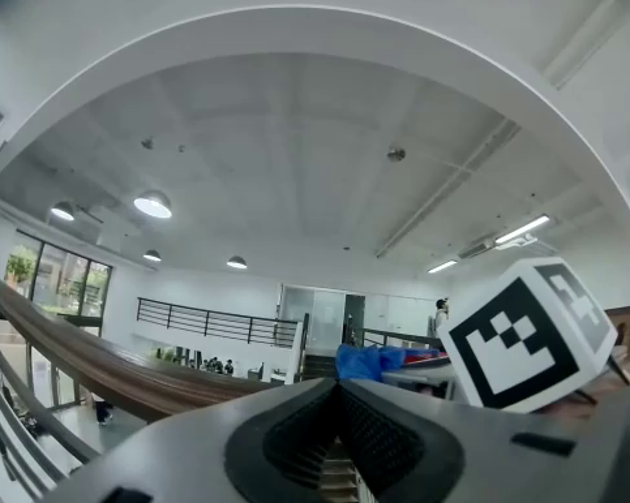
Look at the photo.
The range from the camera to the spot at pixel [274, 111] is 2.5 m.
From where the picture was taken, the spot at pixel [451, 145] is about 2.3 m away.
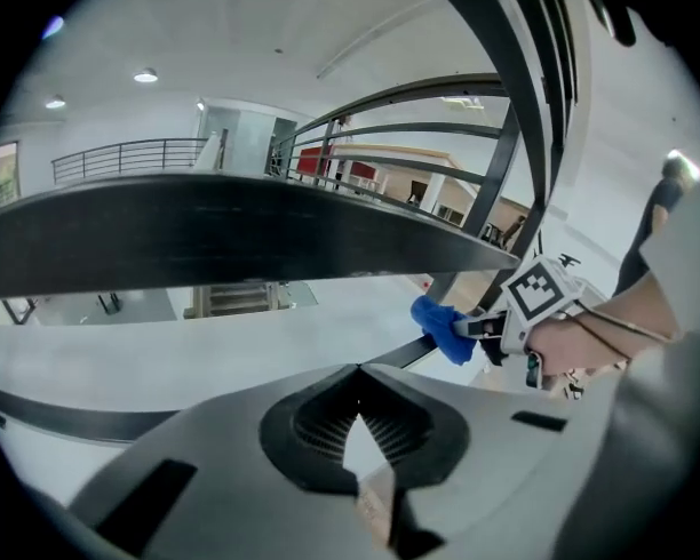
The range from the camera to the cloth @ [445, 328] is 0.3 m.
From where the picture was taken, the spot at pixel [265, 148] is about 5.2 m away.
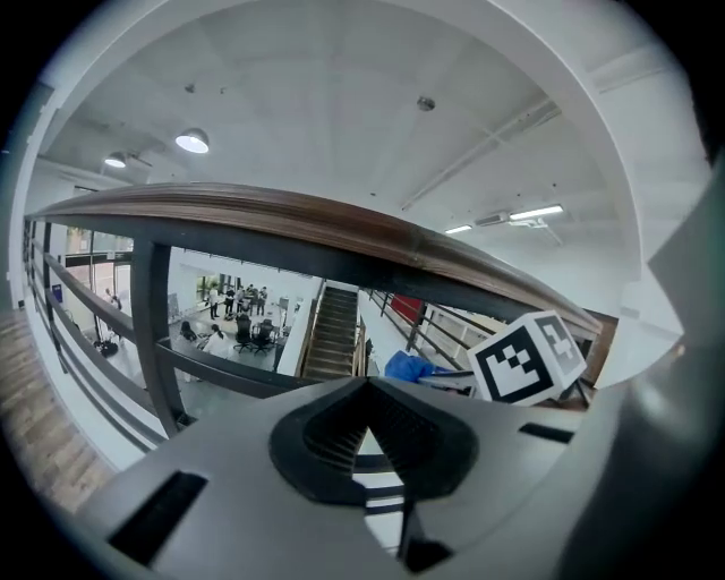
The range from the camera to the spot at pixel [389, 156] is 3.4 m.
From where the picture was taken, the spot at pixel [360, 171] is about 4.3 m away.
